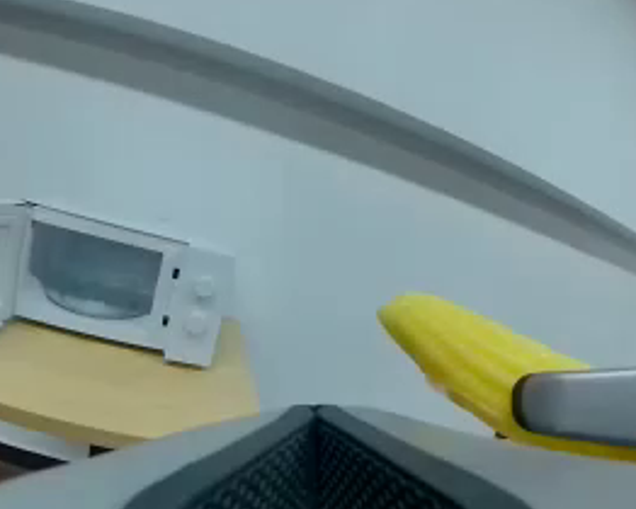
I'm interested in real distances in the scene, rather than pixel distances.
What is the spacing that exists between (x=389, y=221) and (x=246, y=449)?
1.201 metres

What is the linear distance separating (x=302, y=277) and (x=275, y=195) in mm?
281

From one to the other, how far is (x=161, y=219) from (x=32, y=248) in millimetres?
380

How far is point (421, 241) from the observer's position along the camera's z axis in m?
1.290

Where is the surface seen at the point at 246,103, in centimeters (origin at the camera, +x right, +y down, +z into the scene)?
(-21.9, -46.7, 105.6)

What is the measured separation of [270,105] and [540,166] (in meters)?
0.985

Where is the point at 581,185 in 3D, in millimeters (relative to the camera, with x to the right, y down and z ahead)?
(1068, -268, 1294)

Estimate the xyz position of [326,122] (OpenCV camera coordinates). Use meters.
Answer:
(0.029, -0.427, 1.134)

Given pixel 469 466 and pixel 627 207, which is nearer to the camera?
pixel 469 466

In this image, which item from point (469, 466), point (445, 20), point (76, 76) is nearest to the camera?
point (469, 466)

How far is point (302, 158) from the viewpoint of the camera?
3.708 feet

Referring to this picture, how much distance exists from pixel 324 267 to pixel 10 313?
0.881m

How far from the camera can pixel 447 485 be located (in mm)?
67

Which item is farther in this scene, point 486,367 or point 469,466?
point 486,367

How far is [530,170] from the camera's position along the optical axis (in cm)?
120.0

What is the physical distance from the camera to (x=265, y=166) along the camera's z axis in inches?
43.37

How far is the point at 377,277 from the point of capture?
49.70 inches

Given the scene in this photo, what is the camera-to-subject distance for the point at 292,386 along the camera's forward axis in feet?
4.046

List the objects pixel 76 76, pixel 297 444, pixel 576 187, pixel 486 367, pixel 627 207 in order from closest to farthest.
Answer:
pixel 297 444
pixel 486 367
pixel 76 76
pixel 576 187
pixel 627 207

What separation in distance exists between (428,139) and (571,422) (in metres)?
1.224

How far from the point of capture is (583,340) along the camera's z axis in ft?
5.393

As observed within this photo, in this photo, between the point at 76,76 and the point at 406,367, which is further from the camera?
the point at 406,367

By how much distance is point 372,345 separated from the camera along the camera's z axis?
4.250 feet
